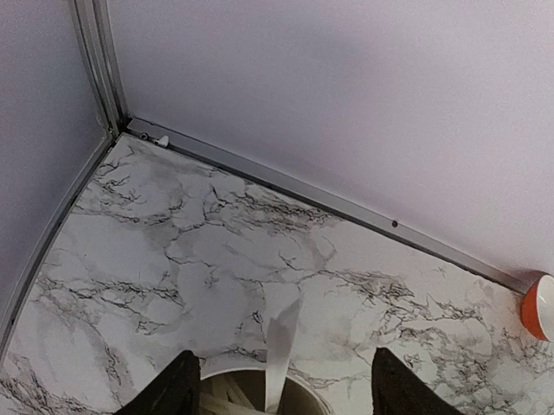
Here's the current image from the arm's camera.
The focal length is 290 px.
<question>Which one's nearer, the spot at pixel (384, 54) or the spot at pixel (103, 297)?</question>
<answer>the spot at pixel (384, 54)</answer>
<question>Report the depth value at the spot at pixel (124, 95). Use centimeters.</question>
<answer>34.5 centimeters</answer>
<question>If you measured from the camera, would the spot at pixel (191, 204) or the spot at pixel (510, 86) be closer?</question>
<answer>the spot at pixel (510, 86)</answer>
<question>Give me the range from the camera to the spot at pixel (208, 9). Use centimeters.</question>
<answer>21.6 centimeters</answer>
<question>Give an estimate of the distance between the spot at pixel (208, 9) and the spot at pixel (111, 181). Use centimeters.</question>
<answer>22.7 centimeters</answer>
